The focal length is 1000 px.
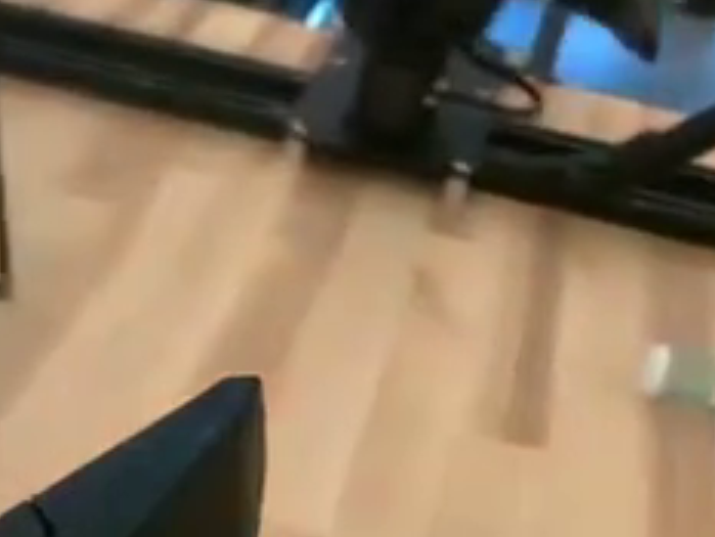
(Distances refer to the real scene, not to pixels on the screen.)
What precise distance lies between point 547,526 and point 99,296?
0.252m

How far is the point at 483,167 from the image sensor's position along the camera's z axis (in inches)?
25.56

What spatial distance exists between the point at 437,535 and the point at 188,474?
0.366 metres

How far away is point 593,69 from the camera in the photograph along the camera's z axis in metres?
2.415

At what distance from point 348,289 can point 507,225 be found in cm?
13.1

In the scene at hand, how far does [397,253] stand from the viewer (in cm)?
58.7

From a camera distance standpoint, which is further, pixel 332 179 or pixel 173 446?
pixel 332 179

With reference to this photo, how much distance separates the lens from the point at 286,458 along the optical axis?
0.453 meters

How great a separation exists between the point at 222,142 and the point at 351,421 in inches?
9.97

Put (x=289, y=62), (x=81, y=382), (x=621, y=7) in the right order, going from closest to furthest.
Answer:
(x=621, y=7), (x=81, y=382), (x=289, y=62)

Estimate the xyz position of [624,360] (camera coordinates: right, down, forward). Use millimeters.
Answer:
(146, 50, 539)

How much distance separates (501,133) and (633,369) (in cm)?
21.6

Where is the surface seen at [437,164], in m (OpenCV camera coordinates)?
(0.053, -0.068, 0.644)

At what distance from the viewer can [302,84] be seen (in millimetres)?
698

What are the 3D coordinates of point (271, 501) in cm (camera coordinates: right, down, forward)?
(-3.6, 10.0, 43.3)

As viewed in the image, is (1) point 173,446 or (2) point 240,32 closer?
(1) point 173,446

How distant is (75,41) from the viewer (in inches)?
27.89

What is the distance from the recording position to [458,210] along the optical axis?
63.3 cm

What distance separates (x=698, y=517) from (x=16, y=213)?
1.297ft

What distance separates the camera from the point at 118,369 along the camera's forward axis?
0.483 metres

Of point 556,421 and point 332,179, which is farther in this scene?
point 332,179

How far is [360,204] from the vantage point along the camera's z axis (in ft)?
2.045

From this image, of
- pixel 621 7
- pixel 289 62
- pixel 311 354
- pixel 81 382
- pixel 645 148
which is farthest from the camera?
pixel 289 62
